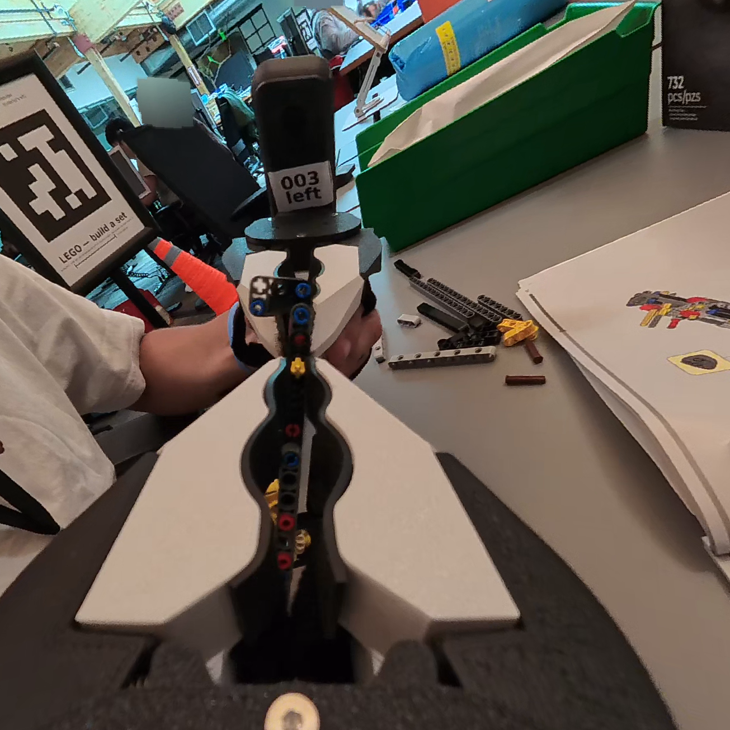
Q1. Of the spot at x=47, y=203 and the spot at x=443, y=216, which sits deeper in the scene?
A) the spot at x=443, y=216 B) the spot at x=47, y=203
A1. B

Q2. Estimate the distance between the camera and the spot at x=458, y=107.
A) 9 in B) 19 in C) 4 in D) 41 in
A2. B

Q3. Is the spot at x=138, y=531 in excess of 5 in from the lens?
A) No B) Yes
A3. A

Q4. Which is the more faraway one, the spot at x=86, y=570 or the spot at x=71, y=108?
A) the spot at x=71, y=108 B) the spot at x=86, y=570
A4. A

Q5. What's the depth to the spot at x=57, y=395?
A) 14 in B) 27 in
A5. A

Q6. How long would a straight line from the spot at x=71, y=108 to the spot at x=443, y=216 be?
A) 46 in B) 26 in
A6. B

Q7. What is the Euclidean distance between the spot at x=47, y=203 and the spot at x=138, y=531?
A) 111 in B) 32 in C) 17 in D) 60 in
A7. B

